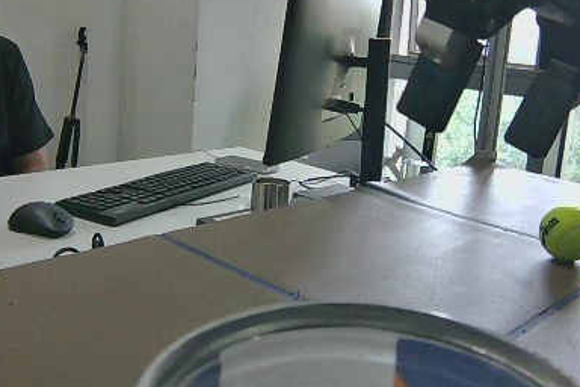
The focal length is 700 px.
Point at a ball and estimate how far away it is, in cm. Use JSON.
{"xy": [567, 227], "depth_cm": 82.3}
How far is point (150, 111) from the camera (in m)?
2.658
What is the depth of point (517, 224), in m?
0.994
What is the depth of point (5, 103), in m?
1.554
